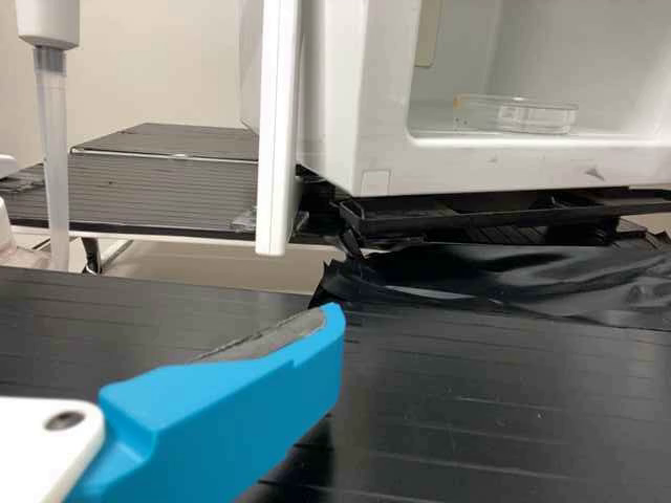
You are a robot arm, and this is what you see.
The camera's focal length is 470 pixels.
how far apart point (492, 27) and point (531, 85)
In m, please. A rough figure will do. Roughly 0.10 metres.
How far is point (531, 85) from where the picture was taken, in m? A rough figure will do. Roughly 0.51 metres.
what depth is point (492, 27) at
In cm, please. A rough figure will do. Roughly 55 centimetres.
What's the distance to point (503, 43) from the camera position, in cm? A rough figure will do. Roughly 55 centimetres.
